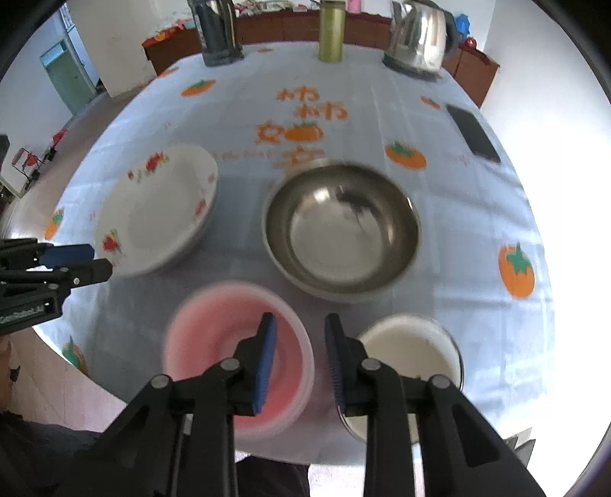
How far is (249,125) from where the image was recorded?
31.5cm

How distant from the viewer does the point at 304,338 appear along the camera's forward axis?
153mm

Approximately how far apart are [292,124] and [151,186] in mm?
221

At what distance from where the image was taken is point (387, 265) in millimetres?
178

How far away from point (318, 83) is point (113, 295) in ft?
1.641

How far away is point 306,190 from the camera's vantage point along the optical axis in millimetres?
206

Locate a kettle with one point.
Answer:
(415, 38)

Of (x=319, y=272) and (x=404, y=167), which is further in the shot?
(x=404, y=167)

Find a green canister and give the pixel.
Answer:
(332, 30)

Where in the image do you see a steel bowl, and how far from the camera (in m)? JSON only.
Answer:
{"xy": [342, 229], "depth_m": 0.221}

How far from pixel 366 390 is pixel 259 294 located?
111 mm

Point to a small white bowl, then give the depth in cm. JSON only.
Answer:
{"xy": [411, 352], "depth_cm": 18.7}

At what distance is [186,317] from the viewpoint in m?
0.165

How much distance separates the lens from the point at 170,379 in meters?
0.068

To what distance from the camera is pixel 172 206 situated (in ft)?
0.798

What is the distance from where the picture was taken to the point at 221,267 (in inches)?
9.02

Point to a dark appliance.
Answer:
(217, 34)

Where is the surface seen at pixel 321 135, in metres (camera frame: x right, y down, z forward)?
(0.032, -0.179, 0.296)

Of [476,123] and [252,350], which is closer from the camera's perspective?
[252,350]

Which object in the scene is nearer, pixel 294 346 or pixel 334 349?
pixel 334 349

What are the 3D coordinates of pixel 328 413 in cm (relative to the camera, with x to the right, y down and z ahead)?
(2.6, 13.4, 17.5)

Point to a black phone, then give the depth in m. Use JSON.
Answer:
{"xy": [472, 134], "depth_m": 0.302}

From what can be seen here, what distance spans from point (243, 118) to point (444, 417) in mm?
415
